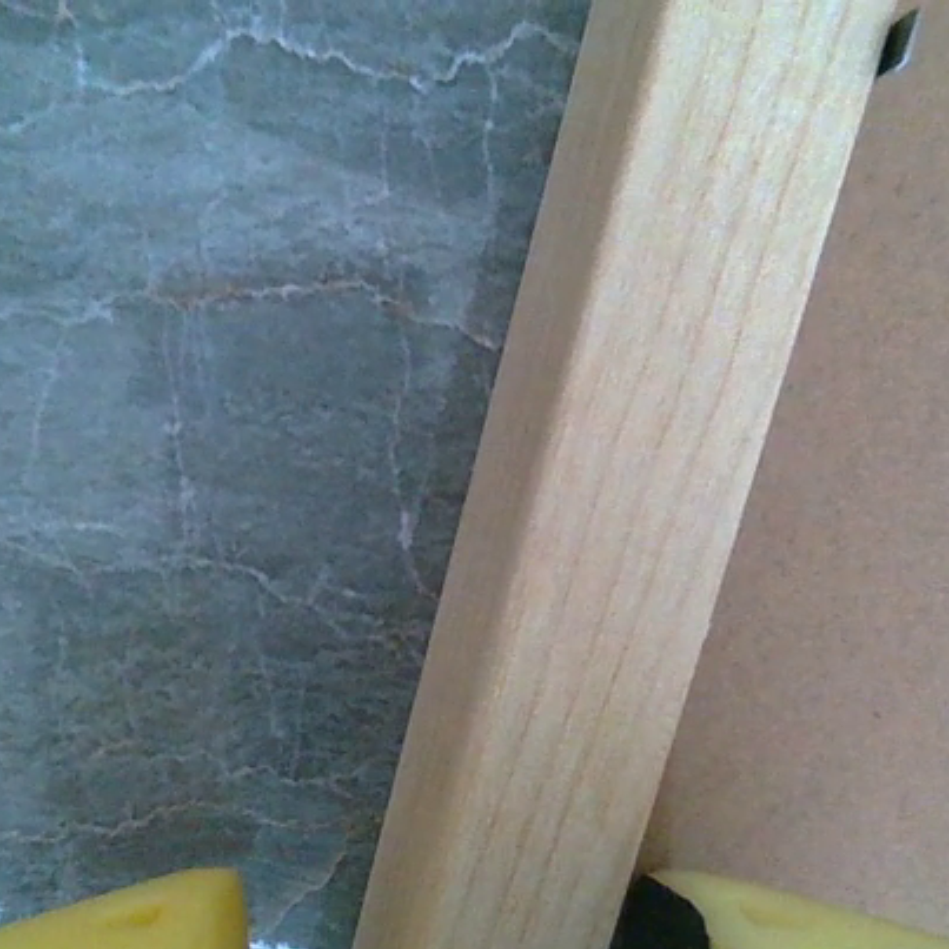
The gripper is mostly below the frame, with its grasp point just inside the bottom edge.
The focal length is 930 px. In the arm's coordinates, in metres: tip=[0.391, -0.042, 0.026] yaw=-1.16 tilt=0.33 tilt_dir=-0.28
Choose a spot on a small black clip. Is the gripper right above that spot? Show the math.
Small black clip: pixel (898, 52)
Spot straight below the gripper: (449, 910)
Offset right in the picture ≈ 0.034 m
Offset up in the picture ≈ 0.076 m
Picture right, in the arm's axes = (cos(yaw), sin(yaw)) = (cos(-1.16), sin(-1.16)) = (0.399, -0.917)
Picture up, in the arm's axes = (-sin(yaw), cos(yaw)) = (0.917, 0.399)
Move = offset right · picture right + offset up · picture up = 0.034 · (0.399, -0.917) + 0.076 · (0.917, 0.399) = (0.083, -0.001) m
Goal = tip + move = (0.391, -0.042) + (0.083, -0.001) = (0.474, -0.043) m
Length of the move = √(0.083² + (-0.001)²) = 0.083 m
Lined up (within 0.02 m)? 0.083 ≥ 0.02, so no
